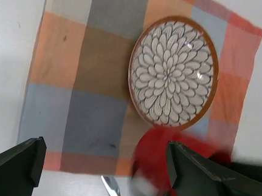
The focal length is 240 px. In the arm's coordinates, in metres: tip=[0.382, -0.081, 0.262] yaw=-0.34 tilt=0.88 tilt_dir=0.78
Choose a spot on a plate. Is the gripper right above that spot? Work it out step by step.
Plate: at (174, 71)
Going straight down, the gripper lands at: (38, 113)
Gap right in the image ≈ 0.253 m
Gap up in the image ≈ 0.071 m
Image right, in the arm's axes = (cos(yaw), sin(yaw)) = (cos(-0.34), sin(-0.34)) = (0.943, -0.333)
Image up, in the arm's axes = (-sin(yaw), cos(yaw)) = (0.333, 0.943)
Move = gap right · image right + gap up · image up = 0.253 · (0.943, -0.333) + 0.071 · (0.333, 0.943) = (0.262, -0.017) m
Goal = tip + move = (0.382, -0.081) + (0.262, -0.017) = (0.644, -0.098) m
Distance to move = √(0.262² + (-0.017)²) = 0.263 m
Lined up (within 0.02 m)? 0.263 ≥ 0.02, so no
